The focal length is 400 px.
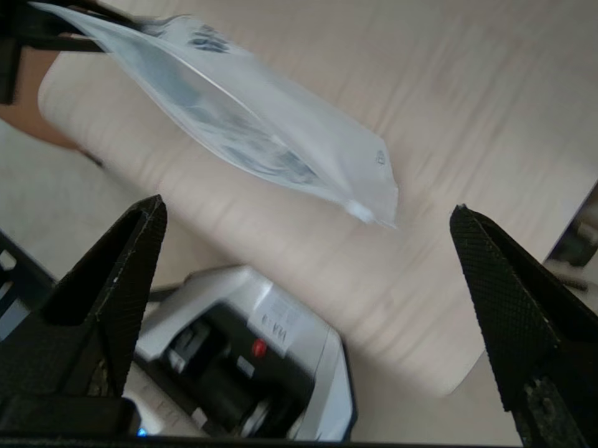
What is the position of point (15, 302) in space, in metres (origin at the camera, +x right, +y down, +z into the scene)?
(-0.406, 0.112, 0.548)

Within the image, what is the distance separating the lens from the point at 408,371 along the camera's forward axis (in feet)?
0.955

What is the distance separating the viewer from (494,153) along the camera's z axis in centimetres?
28.4

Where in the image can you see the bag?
[261, 131]

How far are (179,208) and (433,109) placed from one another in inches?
8.65

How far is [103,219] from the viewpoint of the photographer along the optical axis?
51.74 inches

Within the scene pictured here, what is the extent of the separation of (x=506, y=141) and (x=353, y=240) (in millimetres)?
125

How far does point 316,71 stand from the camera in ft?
1.107

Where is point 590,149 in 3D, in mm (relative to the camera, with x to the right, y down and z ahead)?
(187, -48, 268)

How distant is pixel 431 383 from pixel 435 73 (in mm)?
228

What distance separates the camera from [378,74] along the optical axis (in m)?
0.323

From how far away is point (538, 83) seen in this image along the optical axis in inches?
11.28

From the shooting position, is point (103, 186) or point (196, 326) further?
point (103, 186)

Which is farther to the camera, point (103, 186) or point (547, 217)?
point (103, 186)

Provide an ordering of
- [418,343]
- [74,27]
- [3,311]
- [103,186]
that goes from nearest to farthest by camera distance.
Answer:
[74,27] → [418,343] → [3,311] → [103,186]

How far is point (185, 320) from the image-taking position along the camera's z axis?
884 mm

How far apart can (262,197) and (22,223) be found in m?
1.469

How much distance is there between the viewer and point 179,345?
2.956ft
